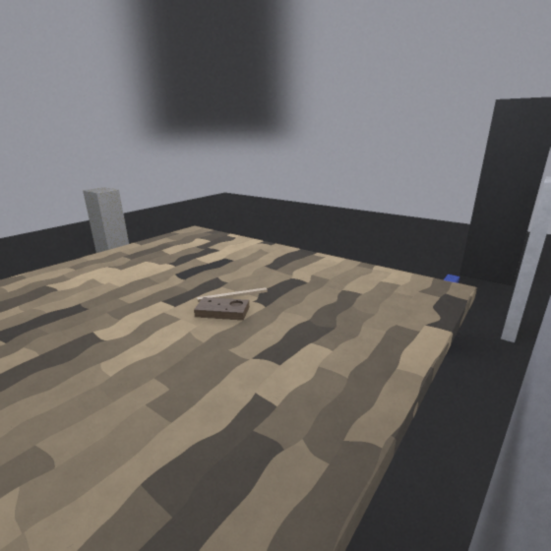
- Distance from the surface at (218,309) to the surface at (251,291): 11 cm
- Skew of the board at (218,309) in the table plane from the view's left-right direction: 9 degrees
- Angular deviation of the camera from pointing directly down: 67 degrees
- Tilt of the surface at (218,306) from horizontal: 1 degree
